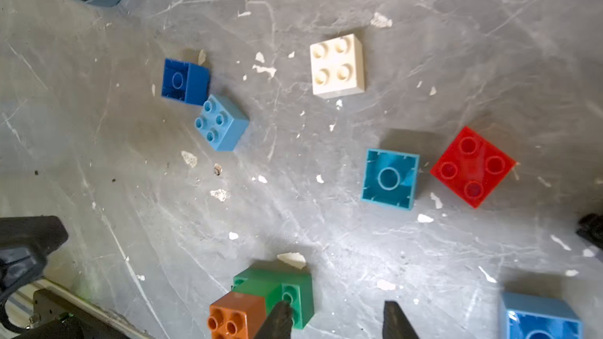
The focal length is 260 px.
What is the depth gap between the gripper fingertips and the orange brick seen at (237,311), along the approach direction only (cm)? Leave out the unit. 5
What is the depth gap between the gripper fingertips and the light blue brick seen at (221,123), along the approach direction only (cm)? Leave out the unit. 14
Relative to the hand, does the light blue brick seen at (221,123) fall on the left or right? left
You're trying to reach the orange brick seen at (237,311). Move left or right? left
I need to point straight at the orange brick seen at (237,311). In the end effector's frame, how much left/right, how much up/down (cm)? 6 left, 6 down
